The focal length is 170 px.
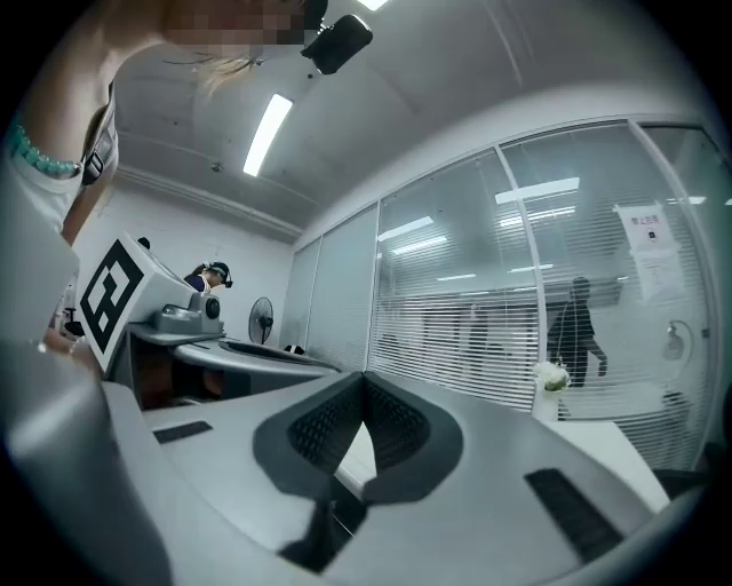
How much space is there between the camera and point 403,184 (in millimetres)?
1358

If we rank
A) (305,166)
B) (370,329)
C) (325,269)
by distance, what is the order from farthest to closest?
(305,166)
(325,269)
(370,329)

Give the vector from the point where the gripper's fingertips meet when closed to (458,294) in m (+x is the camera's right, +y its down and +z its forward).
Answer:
(0.518, -0.027, 0.786)

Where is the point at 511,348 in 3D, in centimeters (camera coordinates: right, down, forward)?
(67.2, 27.0, 63.4)

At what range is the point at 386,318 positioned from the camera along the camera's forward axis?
4.042ft

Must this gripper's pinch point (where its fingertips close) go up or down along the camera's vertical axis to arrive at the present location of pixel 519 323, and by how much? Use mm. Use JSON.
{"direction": "down", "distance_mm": 100}

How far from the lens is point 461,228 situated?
94.1 cm

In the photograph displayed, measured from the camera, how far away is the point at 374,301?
4.425ft

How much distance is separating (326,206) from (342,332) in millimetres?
2002

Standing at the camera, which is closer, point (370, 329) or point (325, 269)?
point (370, 329)

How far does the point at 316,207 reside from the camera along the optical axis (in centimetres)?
283.2

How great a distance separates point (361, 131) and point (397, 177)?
3.577ft

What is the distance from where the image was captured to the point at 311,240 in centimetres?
258.0

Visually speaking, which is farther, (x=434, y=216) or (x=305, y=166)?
(x=305, y=166)

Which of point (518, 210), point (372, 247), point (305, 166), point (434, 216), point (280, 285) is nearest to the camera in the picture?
point (518, 210)

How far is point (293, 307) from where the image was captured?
2.59m

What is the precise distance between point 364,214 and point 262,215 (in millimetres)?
1990

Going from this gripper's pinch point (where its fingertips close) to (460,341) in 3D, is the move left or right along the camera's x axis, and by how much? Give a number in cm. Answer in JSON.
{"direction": "right", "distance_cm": 50.6}

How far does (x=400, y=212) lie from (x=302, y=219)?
259.0cm

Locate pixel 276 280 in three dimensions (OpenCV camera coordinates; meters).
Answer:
(-1.652, -0.166, 2.950)

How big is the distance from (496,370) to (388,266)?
3.227 feet

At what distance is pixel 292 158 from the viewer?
217.6cm

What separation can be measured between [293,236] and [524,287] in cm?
352.5

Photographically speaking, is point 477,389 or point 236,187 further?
point 236,187

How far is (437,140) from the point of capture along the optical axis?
3.844 ft

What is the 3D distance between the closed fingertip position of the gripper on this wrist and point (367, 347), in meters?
1.24

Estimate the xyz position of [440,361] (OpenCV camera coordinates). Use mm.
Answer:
(416, 397, 878)
